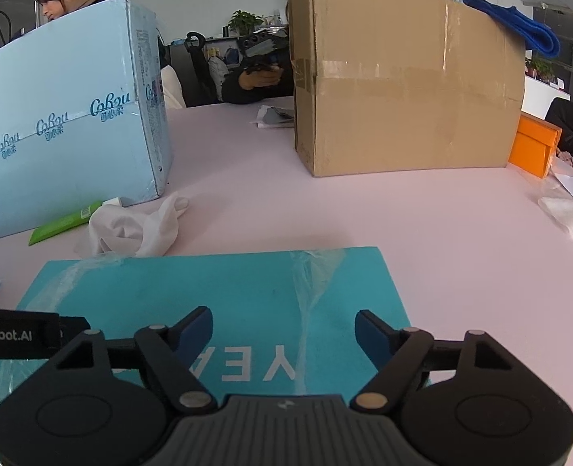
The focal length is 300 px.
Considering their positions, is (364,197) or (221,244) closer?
(221,244)

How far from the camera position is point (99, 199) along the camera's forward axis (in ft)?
1.13

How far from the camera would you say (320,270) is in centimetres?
20.8

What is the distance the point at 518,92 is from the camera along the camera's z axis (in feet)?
1.21

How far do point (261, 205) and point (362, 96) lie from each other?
0.19m

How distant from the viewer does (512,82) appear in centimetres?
35.6

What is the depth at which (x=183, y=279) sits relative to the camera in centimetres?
20.3

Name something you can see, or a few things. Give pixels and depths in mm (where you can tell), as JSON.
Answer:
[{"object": "green tube", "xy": [66, 226], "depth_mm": 317}, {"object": "orange box", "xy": [534, 146]}, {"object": "crumpled white tissue", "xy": [135, 226], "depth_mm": 287}, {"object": "brown cardboard box", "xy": [401, 85], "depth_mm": 341}]

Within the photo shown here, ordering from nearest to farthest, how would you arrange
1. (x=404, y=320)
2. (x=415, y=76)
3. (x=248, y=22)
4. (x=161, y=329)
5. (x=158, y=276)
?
1. (x=161, y=329)
2. (x=404, y=320)
3. (x=158, y=276)
4. (x=415, y=76)
5. (x=248, y=22)

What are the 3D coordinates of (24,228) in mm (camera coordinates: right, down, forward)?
(-394, -10, 325)

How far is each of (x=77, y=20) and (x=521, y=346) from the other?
0.54 metres

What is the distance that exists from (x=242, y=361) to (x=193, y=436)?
11.3 centimetres

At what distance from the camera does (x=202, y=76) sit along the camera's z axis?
2.32 meters

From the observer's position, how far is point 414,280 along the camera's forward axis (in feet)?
0.79

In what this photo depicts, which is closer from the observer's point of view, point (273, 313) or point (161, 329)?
point (161, 329)

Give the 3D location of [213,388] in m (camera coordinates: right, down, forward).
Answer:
(-0.037, 0.079, 0.136)

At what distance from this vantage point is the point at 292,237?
0.29 metres

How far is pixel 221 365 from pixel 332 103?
313 millimetres
